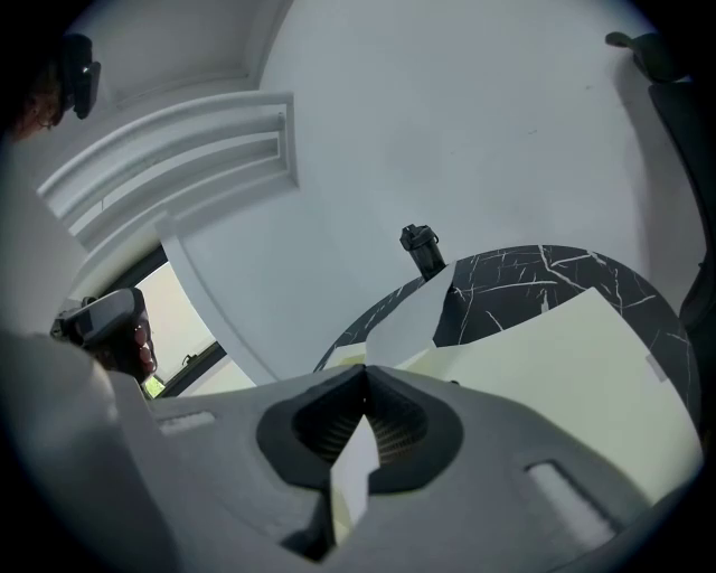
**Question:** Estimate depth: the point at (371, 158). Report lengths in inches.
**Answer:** 28.5

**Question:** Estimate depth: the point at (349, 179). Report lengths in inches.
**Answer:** 34.8

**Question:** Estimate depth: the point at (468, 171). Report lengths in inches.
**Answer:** 19.9

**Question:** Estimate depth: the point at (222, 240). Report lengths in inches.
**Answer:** 35.5

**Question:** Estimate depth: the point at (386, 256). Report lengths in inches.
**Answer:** 40.5

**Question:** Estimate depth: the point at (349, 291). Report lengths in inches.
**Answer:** 53.1

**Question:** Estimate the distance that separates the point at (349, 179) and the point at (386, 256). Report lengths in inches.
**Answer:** 20.0

